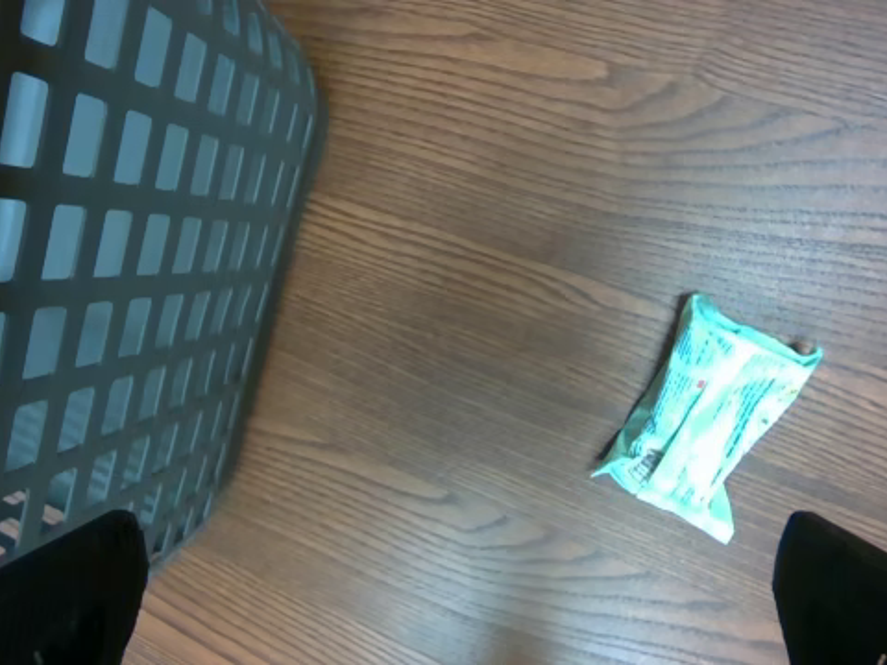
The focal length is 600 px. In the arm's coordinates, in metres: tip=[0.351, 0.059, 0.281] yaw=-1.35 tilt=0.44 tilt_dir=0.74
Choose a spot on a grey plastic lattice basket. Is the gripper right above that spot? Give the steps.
Grey plastic lattice basket: pixel (63, 326)
Spot straight below the gripper: (552, 353)
Error right in the image ≈ -0.161 m
Error up in the image ≈ 0.025 m
Image right, in the arm's axes = (cos(yaw), sin(yaw)) = (cos(-1.35), sin(-1.35)) = (0.219, -0.976)
Image up, in the arm's axes = (-sin(yaw), cos(yaw)) = (0.976, 0.219)
Move = error right × image right + error up × image up = -0.161 × (0.219, -0.976) + 0.025 × (0.976, 0.219) = (-0.011, 0.163) m
Target = tip + move = (0.351, 0.059) + (-0.011, 0.163) = (0.340, 0.222) m
Length of the move = √((-0.011)² + 0.163²) = 0.163 m
Lined up (within 0.02 m)? 0.163 ≥ 0.02, so no
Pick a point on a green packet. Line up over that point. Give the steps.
Green packet: pixel (725, 388)
Spot straight below the gripper: (552, 353)
Error right in the image ≈ 0.099 m
Error up in the image ≈ -0.016 m
Image right, in the arm's axes = (cos(yaw), sin(yaw)) = (cos(-1.35), sin(-1.35)) = (0.219, -0.976)
Image up, in the arm's axes = (-sin(yaw), cos(yaw)) = (0.976, 0.219)
Move = error right × image right + error up × image up = 0.099 × (0.219, -0.976) + (-0.016) × (0.976, 0.219) = (0.006, -0.100) m
Target = tip + move = (0.351, 0.059) + (0.006, -0.100) = (0.357, -0.041) m
Length of the move = √(0.006² + (-0.100)²) = 0.100 m
Lined up before moving (within 0.02 m)? 0.100 ≥ 0.02, so no
